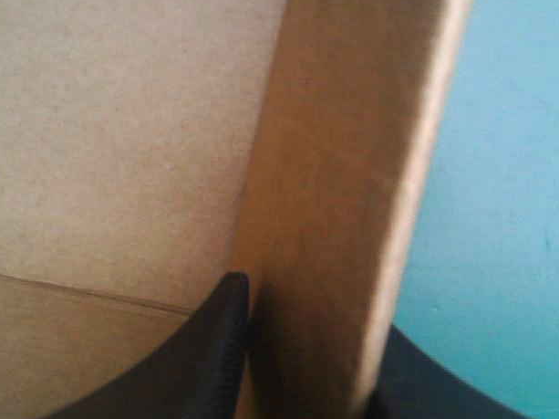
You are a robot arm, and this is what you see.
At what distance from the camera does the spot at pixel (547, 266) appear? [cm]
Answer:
17.0 centimetres
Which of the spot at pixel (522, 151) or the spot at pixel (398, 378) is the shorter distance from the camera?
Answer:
the spot at pixel (398, 378)
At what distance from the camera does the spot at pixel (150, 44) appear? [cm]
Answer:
15.3 centimetres
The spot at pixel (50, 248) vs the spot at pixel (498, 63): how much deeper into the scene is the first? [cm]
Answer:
2.3 centimetres
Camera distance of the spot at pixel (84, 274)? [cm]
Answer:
17.6 centimetres
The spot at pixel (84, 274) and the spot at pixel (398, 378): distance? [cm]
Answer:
13.9 centimetres
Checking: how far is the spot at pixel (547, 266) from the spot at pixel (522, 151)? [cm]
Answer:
4.5 centimetres
